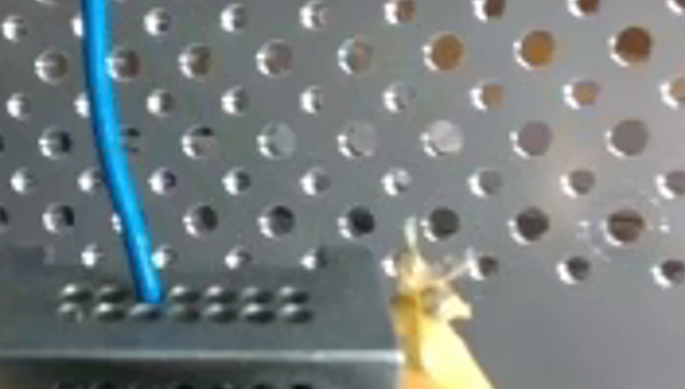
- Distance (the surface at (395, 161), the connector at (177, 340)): 17.8 centimeters
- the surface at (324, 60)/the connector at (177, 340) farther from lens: the surface at (324, 60)
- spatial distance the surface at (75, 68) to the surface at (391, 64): 8.1 centimeters
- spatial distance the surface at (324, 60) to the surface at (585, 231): 7.3 centimeters
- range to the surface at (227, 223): 29.5 centimeters
